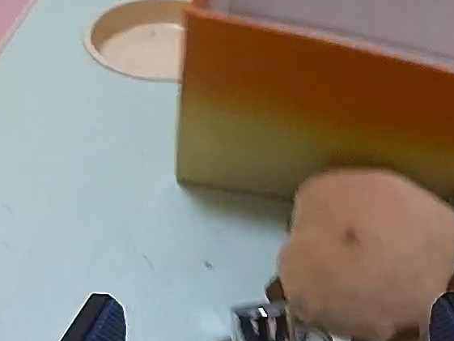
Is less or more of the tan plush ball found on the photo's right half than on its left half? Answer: more
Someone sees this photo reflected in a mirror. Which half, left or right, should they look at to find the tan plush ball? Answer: left
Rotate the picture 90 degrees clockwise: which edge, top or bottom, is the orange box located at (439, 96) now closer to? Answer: bottom
